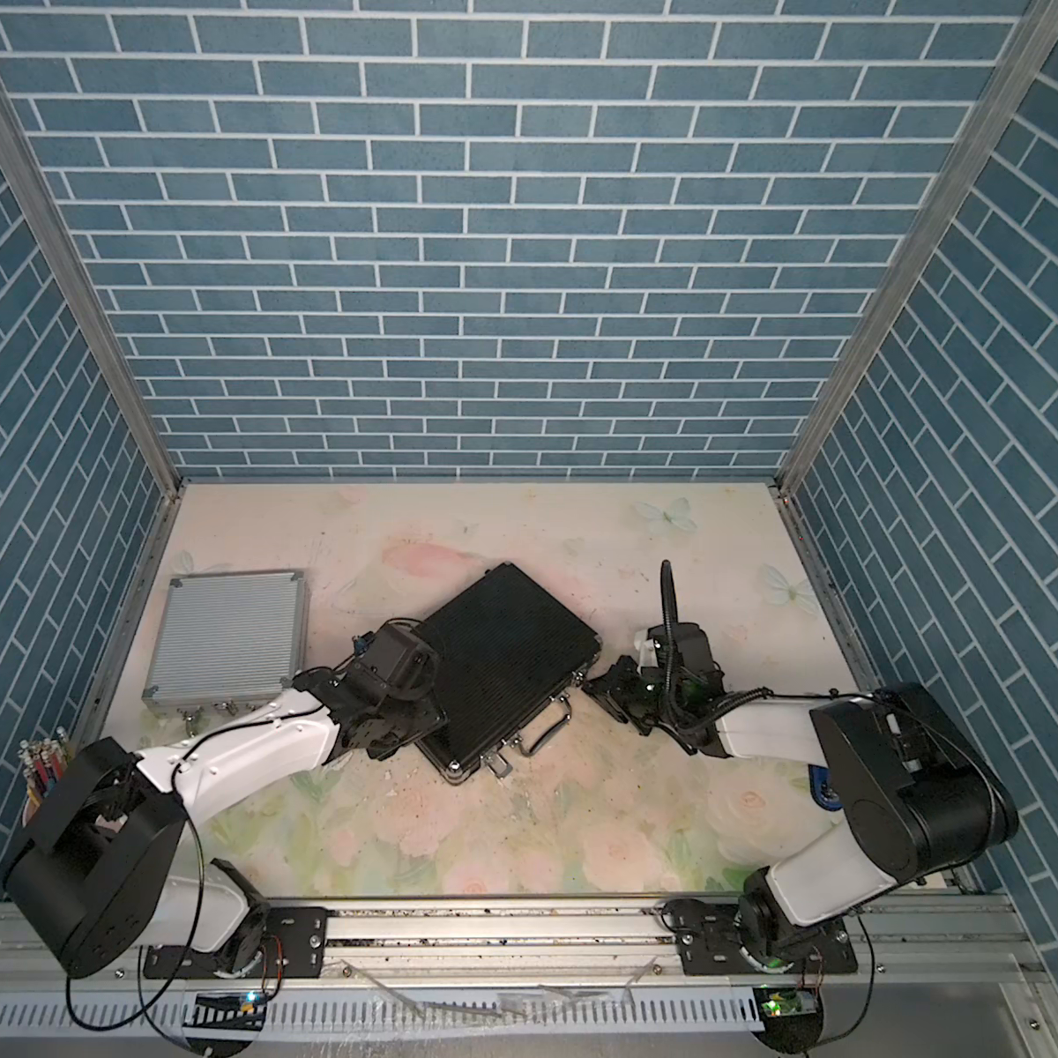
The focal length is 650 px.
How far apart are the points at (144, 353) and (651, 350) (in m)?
0.828
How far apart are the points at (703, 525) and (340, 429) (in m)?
0.686
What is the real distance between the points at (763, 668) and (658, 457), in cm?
43.5
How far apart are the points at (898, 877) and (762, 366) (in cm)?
83.3
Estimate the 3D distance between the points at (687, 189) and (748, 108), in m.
0.108
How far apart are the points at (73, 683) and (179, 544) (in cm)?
28.4
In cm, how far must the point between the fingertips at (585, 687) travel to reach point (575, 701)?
2.7
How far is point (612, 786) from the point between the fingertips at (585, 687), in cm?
14.2
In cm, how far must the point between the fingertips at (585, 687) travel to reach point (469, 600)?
21.5
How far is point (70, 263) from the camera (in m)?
0.912
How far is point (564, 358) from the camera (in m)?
1.060
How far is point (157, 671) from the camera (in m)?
0.913
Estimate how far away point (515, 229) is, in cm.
90.2
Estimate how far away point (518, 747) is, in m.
0.884
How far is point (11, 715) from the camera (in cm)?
82.4
